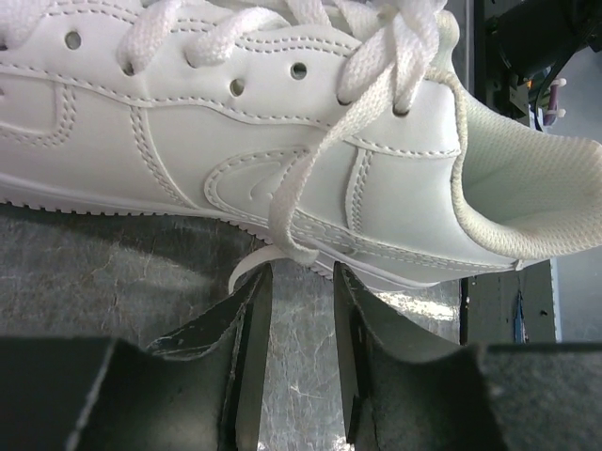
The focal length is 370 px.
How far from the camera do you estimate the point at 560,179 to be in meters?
0.142

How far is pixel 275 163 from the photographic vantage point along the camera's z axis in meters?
0.099

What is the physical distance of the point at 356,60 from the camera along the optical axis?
0.278ft

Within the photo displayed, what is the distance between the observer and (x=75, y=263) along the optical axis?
13.9cm

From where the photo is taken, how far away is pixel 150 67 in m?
0.086

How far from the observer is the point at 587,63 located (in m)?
0.490

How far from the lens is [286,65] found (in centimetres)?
8.7

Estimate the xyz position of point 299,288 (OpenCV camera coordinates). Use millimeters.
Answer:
(-4, 32, 189)

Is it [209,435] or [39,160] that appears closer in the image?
[209,435]

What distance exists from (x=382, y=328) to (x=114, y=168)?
0.085 metres

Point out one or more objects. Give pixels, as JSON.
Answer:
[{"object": "lace", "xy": [283, 210]}]

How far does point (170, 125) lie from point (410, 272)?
0.108 metres

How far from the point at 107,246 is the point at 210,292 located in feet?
0.150

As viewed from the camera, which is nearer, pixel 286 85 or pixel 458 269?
pixel 286 85

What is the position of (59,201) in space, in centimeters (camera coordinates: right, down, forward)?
(-8.3, -0.9, 12.3)

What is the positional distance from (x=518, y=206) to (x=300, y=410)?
13.6 centimetres

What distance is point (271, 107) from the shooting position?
91mm

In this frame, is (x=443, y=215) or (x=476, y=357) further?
(x=443, y=215)
